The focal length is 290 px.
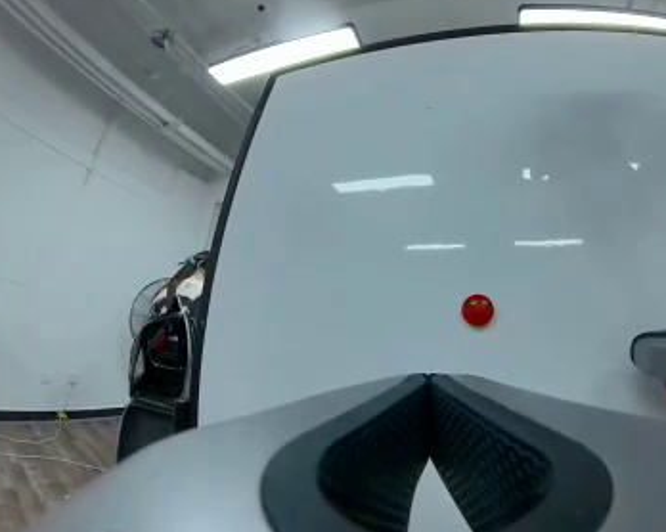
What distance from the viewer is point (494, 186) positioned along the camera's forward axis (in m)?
0.257

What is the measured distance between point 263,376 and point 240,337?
0.194 ft

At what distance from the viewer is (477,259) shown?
0.255m

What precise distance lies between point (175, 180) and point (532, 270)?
3.758 meters

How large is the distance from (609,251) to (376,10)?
2716 mm

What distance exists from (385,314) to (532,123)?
0.272m

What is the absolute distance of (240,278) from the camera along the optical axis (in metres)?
0.408

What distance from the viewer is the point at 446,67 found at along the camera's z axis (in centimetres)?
31.6

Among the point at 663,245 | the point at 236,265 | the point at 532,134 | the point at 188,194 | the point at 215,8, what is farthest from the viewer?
the point at 188,194

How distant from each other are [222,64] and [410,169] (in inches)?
89.39

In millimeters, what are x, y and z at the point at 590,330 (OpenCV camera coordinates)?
(220, 67, 188)

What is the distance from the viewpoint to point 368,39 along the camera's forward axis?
2186mm

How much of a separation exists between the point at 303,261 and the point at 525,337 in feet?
0.847

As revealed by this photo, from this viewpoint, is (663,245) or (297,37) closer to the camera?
(663,245)

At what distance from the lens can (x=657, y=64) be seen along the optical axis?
0.511 ft

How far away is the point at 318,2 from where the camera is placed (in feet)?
6.779

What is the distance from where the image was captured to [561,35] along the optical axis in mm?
234

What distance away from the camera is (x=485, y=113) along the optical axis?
0.276 meters

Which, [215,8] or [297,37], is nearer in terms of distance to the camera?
[297,37]

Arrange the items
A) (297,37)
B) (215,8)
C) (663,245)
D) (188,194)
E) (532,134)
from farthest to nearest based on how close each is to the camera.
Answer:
1. (188,194)
2. (215,8)
3. (297,37)
4. (532,134)
5. (663,245)

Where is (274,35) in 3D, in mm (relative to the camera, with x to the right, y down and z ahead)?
(-748, -2234, 2496)

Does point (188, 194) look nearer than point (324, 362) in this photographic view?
No

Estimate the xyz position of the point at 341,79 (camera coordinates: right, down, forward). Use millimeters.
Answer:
(-3, -288, 407)
